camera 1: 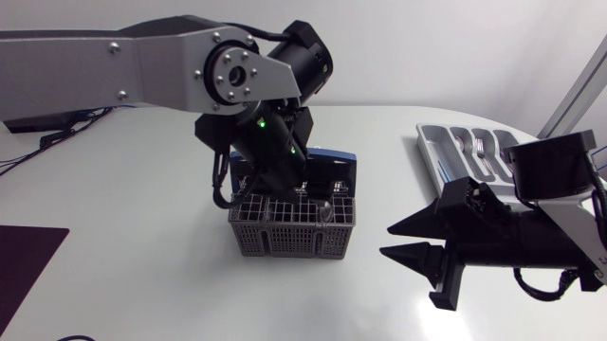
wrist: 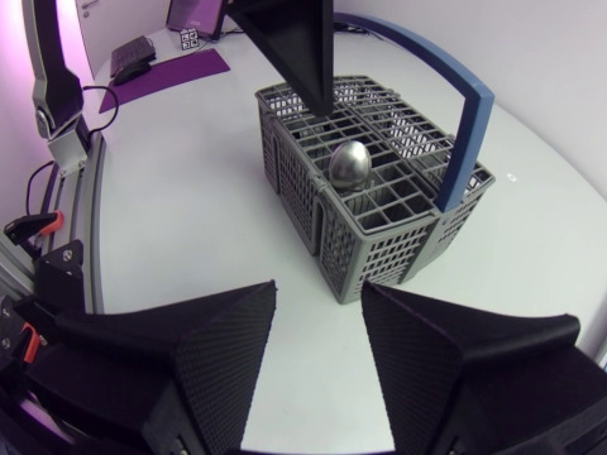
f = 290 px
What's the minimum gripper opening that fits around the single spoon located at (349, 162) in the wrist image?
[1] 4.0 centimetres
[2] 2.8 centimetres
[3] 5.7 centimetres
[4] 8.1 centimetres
2
